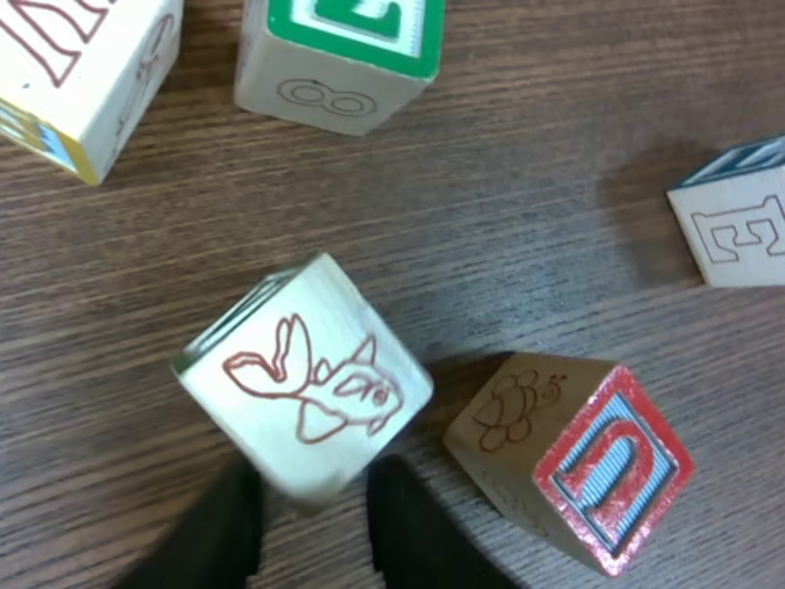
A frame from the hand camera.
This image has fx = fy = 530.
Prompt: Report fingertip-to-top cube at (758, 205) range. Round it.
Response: 13 cm.

